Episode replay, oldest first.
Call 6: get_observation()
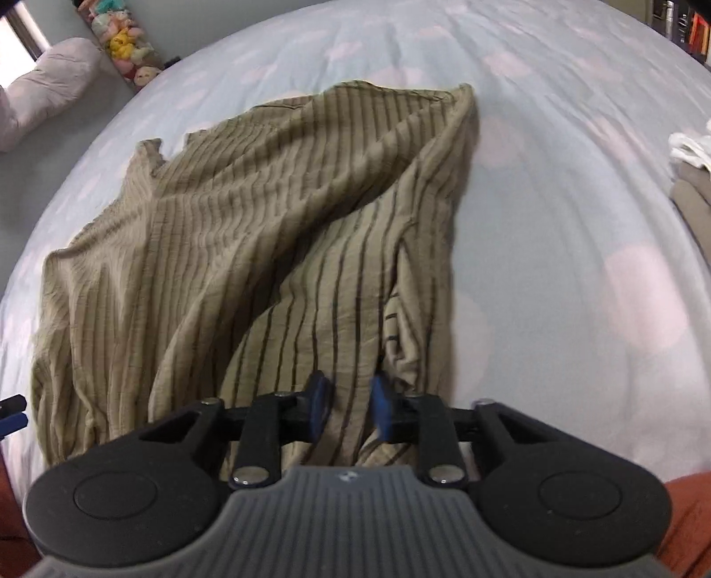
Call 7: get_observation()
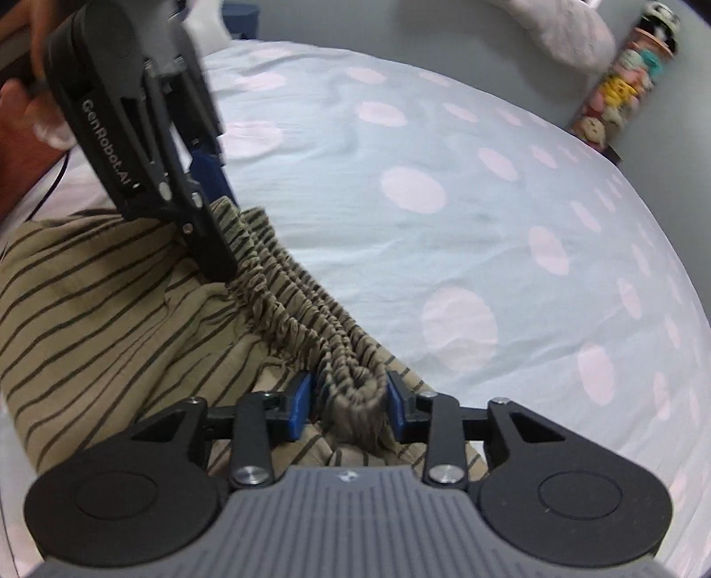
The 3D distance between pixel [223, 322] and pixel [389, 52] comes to 1525 mm.
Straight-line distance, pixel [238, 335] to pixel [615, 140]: 2365 mm.
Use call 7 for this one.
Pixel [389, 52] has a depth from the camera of 1188 mm.
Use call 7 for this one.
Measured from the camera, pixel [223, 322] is 158 mm away.
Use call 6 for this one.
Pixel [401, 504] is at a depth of 48 mm.
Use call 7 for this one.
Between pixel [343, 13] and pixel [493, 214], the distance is 1270 mm.
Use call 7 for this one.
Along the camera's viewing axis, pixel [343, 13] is 1002 mm out.
